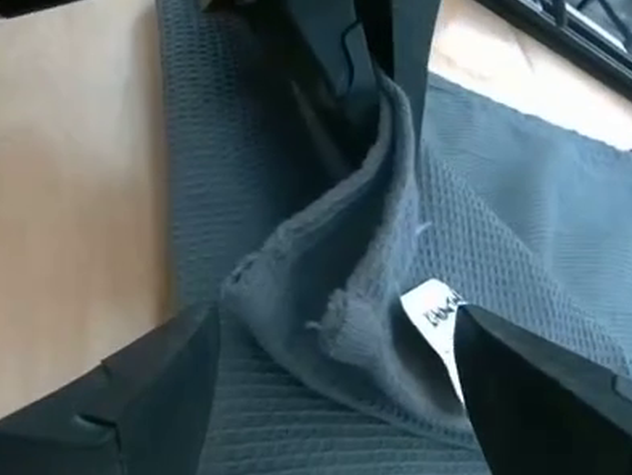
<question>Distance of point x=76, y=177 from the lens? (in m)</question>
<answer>0.157</answer>
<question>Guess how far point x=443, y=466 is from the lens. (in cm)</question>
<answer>15.2</answer>
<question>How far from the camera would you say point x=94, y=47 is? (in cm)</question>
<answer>19.0</answer>
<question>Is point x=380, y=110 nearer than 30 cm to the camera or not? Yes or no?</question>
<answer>yes</answer>
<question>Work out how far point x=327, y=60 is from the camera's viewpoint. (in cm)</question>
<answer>13.2</answer>
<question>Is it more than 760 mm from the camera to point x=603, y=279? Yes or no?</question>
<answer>no</answer>
